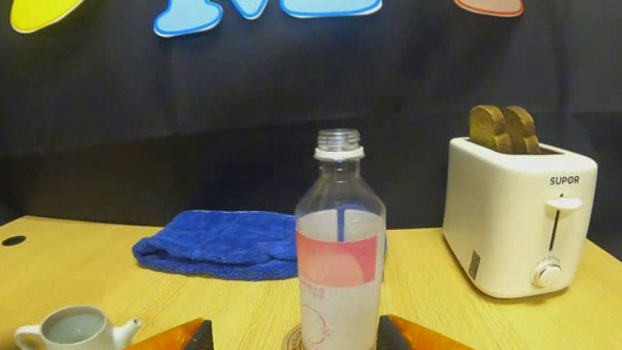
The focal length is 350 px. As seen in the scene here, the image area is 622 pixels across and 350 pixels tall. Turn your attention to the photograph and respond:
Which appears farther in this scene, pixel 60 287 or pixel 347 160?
pixel 60 287

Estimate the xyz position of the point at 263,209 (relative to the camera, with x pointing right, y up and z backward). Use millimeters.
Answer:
(-73, -60, -514)

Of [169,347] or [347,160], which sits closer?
[169,347]

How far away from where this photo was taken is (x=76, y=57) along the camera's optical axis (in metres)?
0.461

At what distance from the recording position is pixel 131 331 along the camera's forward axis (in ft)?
0.630

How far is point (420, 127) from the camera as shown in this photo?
0.474 m

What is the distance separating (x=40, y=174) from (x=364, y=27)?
2.244 ft

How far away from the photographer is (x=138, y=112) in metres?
0.480

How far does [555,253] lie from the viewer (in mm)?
249

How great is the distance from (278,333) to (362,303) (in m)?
0.117

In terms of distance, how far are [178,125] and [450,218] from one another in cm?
42.6

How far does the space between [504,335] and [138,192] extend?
0.565 meters

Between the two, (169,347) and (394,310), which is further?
(394,310)

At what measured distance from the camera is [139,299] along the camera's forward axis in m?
0.311

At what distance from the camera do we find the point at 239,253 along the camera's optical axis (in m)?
0.376

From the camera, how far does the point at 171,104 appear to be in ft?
1.560

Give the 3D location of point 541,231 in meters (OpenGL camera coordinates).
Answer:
(0.210, -0.056, -0.249)
